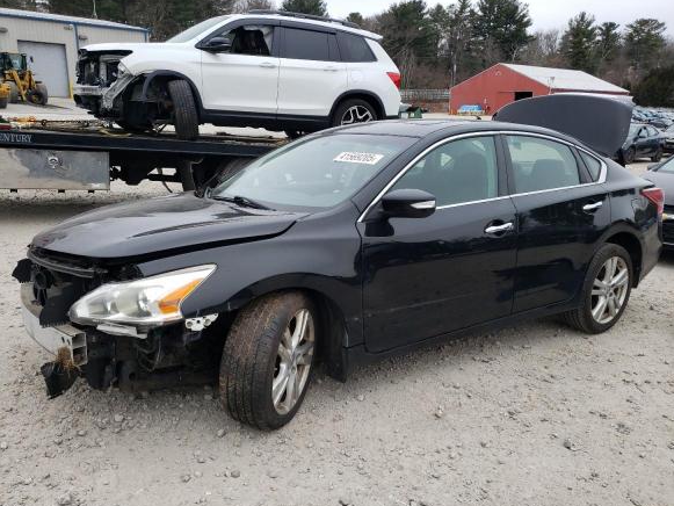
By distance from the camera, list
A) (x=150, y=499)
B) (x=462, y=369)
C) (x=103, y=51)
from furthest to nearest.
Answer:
(x=103, y=51) → (x=462, y=369) → (x=150, y=499)

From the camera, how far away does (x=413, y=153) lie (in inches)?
142

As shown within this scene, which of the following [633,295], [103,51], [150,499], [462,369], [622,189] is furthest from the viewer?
[103,51]

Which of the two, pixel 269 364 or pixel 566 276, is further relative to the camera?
pixel 566 276

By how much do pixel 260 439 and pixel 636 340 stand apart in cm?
314

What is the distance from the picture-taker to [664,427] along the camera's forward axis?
3.42 meters

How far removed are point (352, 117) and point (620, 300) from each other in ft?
17.2

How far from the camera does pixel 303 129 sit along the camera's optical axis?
9.04m

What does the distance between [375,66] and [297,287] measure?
676cm

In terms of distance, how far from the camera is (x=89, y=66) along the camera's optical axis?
8.02 m

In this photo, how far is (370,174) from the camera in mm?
3499

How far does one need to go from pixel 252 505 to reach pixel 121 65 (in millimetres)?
6261

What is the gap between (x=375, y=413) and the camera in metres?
3.40

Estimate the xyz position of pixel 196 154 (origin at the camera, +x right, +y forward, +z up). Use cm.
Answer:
(-180, 795, 125)

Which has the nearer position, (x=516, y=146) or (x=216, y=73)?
(x=516, y=146)

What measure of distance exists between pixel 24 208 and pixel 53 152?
6.26 feet

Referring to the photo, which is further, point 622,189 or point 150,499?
point 622,189

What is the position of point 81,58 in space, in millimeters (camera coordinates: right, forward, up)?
(-3273, 7974, 2491)

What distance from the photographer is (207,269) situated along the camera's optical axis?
2779mm

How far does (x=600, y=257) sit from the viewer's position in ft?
15.1

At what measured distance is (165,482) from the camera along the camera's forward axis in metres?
2.72

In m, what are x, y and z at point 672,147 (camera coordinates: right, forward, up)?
(12.56, 23.40, 3.93)

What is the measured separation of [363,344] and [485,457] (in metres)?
0.83
